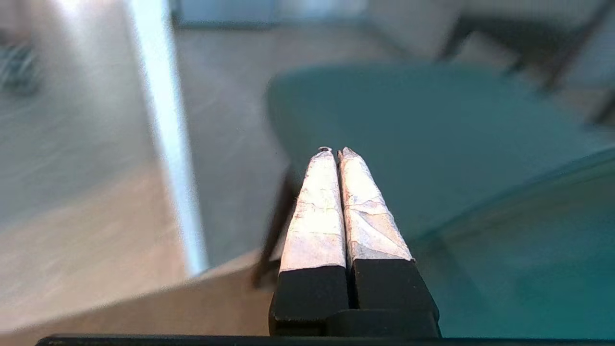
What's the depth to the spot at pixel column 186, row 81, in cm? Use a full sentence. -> Looking through the camera, the spot at pixel column 186, row 81 is about 152.4 cm away.
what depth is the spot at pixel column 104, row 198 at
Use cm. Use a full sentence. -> The distance between the lens and the spot at pixel column 104, row 198 is 95.6 cm.
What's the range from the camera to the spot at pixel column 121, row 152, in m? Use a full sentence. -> From the viewpoint of this photo, the spot at pixel column 121, row 152 is 1.110 m away.
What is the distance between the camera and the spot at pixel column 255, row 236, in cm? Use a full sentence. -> The camera sees the spot at pixel column 255, row 236 at a depth of 94.7 cm.
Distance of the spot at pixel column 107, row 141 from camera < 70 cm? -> No
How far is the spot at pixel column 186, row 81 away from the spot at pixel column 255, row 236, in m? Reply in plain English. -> Straight-line distance, the spot at pixel column 186, row 81 to the spot at pixel column 255, row 236: 0.970 m.
